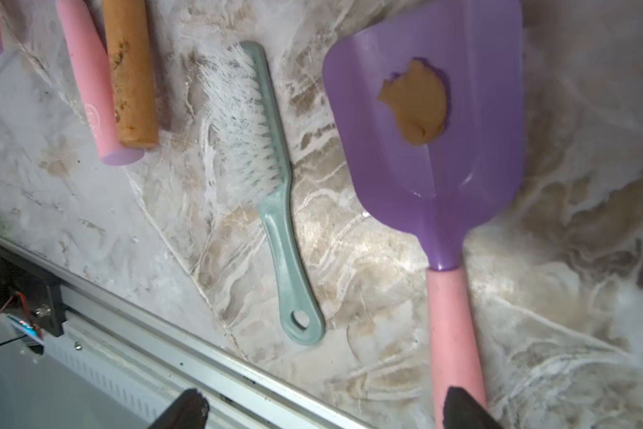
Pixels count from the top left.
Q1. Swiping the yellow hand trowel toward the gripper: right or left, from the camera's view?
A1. Right

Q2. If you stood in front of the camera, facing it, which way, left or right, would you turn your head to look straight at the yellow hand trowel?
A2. Right

